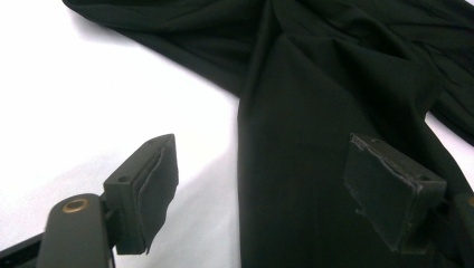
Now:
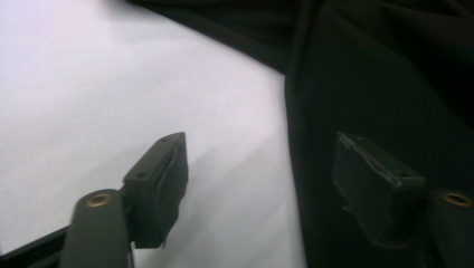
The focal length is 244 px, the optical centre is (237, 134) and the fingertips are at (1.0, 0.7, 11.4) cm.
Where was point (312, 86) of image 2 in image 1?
[262, 111]
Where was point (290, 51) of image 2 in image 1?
[246, 77]
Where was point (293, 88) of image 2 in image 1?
[246, 112]
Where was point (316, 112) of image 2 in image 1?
[264, 135]
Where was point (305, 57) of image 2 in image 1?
[260, 82]
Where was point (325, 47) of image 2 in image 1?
[280, 73]
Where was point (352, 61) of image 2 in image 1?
[303, 87]
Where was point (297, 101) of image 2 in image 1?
[249, 123]
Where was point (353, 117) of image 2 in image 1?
[299, 140]
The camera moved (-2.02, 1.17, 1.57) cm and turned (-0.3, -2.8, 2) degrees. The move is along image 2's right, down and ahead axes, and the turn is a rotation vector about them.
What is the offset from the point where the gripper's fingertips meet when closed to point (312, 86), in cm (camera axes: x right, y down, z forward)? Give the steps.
In image 1: (262, 111)
Lens distortion: small
Without the rotation = (262, 111) rotated by (0.3, 2.8, -2) degrees = (273, 108)
Disparity in x = 273 - 312 = -39 px
Pixels from centre = 273 - 237 = 36 px
Depth = (focal length × move right - pixels from centre × move ahead) / disparity = (244 × (-2.02) - 36 × 1.57) / (-39) = (-492.88 - 56.52) / (-39) = -549.4 / (-39) = 14.1 cm
Right of the camera = (x - centre x) × depth / focal length = (312 - 237) × 14.1 / 244 = 4.3 cm
Down from the camera = (y - centre y) × depth / focal length = (86 - 134) × 14.1 / 244 = -2.8 cm
Offset = (right, down, depth) - fingertips = (4.3, -2.8, 14.1) - (1.0, 0.7, 11.4) = (3.3, -3.5, 2.7) cm
Would closing now pinch that exact spot? no
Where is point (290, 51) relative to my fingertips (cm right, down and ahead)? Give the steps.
In image 1: (246, 77)
Lens distortion: small
Without the rotation = (246, 77) rotated by (0.3, 2.8, -2) degrees = (256, 75)
Disparity in x = 256 - 290 = -34 px
Pixels from centre = 256 - 237 = 19 px
Depth = (focal length × move right - pixels from centre × move ahead) / disparity = (244 × (-2.02) - 19 × 1.57) / (-34) = (-492.88 - 29.83) / (-34) = -522.71 / (-34) = 15.4 cm
Right of the camera = (x - centre x) × depth / focal length = (290 - 237) × 15.4 / 244 = 3.3 cm
Down from the camera = (y - centre y) × depth / focal length = (51 - 134) × 15.4 / 244 = -5.2 cm
Offset = (right, down, depth) - fingertips = (3.3, -5.2, 15.4) - (1.0, 0.7, 11.4) = (2.3, -5.9, 4.0) cm
Would closing now pinch that exact spot? no
